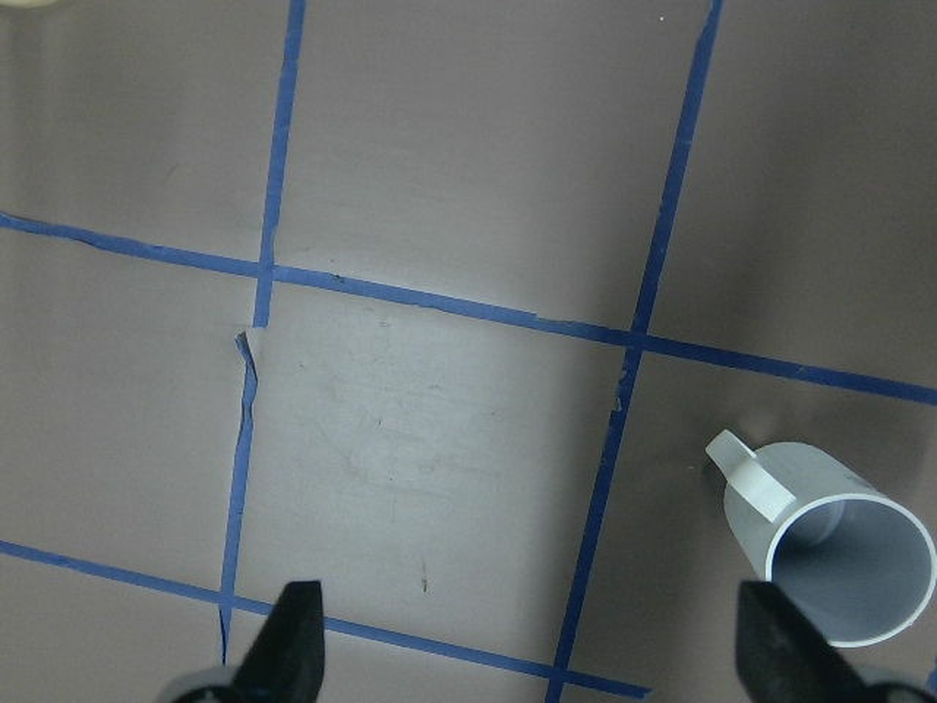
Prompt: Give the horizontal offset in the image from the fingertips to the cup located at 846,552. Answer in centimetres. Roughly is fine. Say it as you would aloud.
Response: twenty-one centimetres right

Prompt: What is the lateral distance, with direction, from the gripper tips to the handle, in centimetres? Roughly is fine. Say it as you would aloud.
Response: fourteen centimetres right

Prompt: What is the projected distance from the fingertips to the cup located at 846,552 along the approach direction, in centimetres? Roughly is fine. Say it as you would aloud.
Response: twenty-four centimetres

